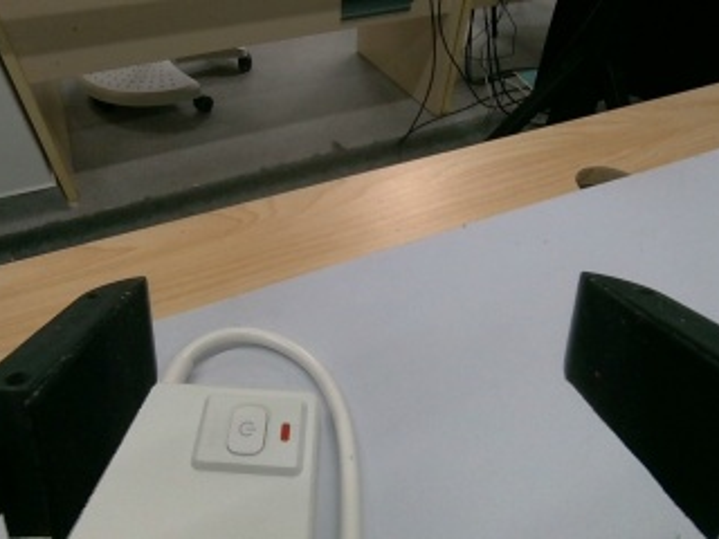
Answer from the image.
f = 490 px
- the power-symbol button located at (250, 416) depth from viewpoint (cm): 18
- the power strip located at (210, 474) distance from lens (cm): 17
